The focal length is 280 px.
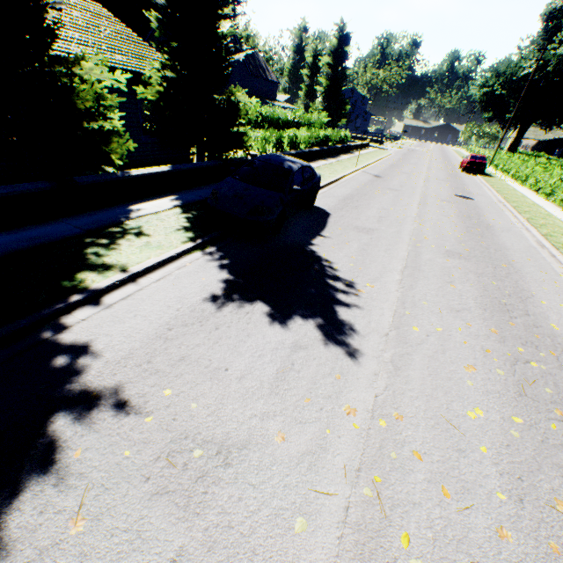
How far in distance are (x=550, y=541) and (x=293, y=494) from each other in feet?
7.47

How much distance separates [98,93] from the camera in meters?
6.68

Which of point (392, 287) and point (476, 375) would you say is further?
point (392, 287)

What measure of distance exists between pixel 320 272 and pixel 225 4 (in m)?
60.3

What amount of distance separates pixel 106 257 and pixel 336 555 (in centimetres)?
559

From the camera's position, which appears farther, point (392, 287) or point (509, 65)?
point (509, 65)

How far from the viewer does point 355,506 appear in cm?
251

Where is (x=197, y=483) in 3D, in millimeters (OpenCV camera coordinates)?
(-746, 1793, 2500)

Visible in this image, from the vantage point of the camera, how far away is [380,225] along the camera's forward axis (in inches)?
378

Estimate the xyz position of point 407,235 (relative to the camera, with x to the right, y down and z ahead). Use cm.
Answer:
(408, -149, 909)

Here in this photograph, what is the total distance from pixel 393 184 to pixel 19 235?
56.4ft

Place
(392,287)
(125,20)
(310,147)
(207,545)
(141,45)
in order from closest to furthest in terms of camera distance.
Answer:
(207,545) → (392,287) → (141,45) → (310,147) → (125,20)

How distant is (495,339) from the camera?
4906 mm

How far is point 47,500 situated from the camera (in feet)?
7.45

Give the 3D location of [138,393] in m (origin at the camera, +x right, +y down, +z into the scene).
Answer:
(-1.61, 1.26, 3.17)

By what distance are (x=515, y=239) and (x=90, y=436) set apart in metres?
13.2

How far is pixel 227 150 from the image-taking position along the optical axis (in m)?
12.6

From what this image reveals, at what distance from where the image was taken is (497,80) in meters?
43.2

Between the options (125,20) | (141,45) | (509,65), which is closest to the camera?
(141,45)

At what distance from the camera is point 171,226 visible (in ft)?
23.0

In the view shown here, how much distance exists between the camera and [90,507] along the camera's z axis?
2.27 metres

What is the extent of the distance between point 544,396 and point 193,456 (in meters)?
4.67

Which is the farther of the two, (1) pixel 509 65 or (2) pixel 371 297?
(1) pixel 509 65
